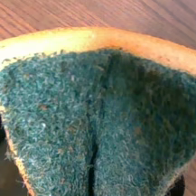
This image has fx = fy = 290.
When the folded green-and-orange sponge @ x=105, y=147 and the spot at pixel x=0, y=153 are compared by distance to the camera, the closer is the folded green-and-orange sponge @ x=105, y=147.
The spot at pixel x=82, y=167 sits 2.7 in from the camera.
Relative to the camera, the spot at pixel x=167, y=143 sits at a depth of 2.6 in.
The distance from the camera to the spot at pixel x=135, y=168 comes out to 2.7 in.
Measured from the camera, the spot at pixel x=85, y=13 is 14.7 in away.
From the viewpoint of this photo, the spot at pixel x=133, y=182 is 2.7 in away.
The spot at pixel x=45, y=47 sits 2.6 in from the camera.
